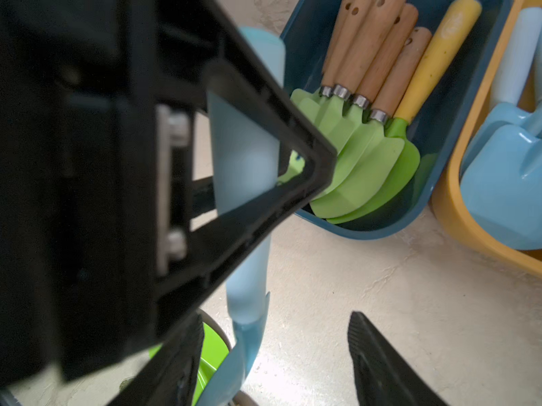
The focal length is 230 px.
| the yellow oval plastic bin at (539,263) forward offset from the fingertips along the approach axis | 0.047 meters |
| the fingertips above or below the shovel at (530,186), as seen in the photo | below |
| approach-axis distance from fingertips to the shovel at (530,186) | 0.096 meters |
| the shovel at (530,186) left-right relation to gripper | right |
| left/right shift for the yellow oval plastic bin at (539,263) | 0.160 meters right |
